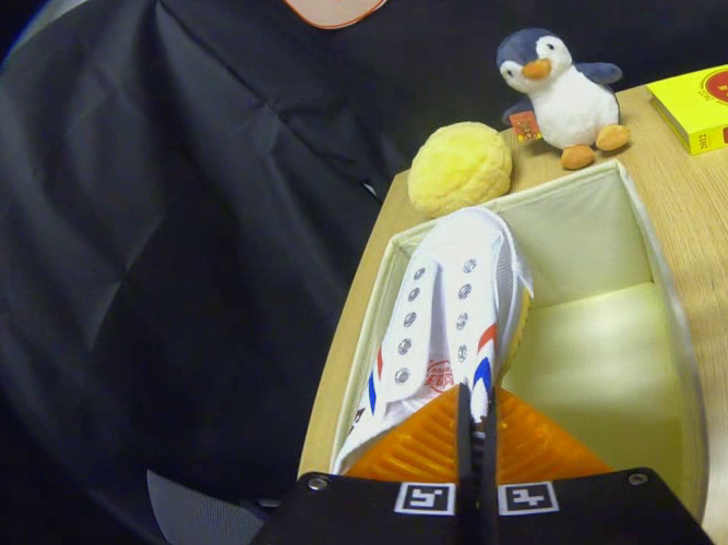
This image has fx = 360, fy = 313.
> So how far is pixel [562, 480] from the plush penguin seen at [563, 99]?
approximately 19.0 in
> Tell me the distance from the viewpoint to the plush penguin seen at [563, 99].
approximately 14.2 in
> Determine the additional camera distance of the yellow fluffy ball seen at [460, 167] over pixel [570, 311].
approximately 5.4 in
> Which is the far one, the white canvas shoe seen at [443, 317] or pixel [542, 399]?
pixel [542, 399]
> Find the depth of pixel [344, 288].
approximately 43.6 in
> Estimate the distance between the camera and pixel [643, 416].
approximately 7.6 in
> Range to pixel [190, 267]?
approximately 33.0 in
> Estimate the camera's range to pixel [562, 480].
approximately 2.5 in
